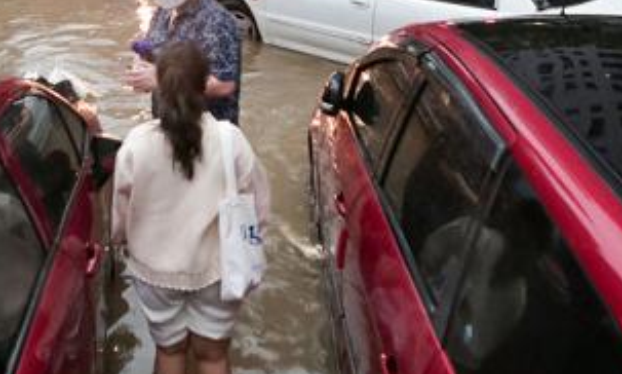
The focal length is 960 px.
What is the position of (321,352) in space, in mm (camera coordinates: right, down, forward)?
(48, 810, 4829)

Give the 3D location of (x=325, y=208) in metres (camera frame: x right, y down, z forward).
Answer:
(0.07, 0.10, 4.64)

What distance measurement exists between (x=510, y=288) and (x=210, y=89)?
2765 millimetres

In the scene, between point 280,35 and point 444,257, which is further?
point 280,35

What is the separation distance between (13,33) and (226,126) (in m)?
7.36

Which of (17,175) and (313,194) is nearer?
(17,175)

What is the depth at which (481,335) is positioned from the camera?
2.32 meters

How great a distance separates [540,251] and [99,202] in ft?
8.41

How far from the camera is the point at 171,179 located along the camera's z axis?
3409 mm

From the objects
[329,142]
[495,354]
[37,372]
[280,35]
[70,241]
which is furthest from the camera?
[280,35]

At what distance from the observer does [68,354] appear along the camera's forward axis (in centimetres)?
305

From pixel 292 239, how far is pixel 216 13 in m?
1.66

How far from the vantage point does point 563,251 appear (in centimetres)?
209

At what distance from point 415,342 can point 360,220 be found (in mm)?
1033

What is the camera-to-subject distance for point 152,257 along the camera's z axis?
11.6 ft

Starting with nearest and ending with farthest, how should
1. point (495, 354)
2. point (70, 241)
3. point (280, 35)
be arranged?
point (495, 354)
point (70, 241)
point (280, 35)

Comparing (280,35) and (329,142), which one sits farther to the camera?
(280,35)

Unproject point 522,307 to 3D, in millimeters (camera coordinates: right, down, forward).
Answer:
(469, 265, 2188)

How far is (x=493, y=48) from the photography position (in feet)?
10.4

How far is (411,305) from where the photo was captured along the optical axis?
2776 millimetres

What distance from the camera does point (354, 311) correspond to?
3.52 m

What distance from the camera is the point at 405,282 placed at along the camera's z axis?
290 centimetres

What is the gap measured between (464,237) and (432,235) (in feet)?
0.99
